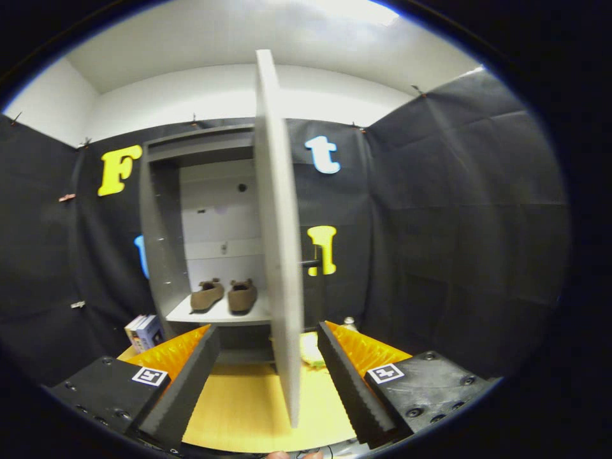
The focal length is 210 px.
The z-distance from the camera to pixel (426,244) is 817 millimeters.
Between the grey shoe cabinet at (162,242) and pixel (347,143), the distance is 1103 millimeters.
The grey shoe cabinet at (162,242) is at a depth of 556 millimeters.
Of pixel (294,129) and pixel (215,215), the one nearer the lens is pixel (215,215).
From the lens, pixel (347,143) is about 1120 millimeters away.
